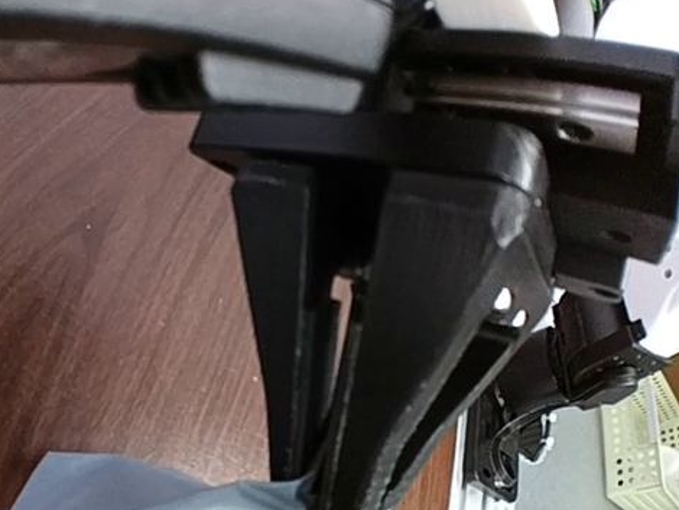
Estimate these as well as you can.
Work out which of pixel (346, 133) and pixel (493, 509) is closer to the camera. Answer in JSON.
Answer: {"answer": "pixel (346, 133)"}
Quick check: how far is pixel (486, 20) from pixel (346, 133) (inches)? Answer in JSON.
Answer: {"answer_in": 1.2}
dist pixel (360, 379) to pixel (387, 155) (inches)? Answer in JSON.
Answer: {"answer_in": 1.4}
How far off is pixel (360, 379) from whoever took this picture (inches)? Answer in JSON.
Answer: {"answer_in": 3.0}
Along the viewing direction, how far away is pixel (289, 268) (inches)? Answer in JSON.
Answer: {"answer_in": 3.3}
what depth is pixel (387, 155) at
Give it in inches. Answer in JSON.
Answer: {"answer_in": 2.9}
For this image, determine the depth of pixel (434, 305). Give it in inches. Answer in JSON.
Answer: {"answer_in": 2.7}
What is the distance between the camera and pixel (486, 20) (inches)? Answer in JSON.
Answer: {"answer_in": 2.8}
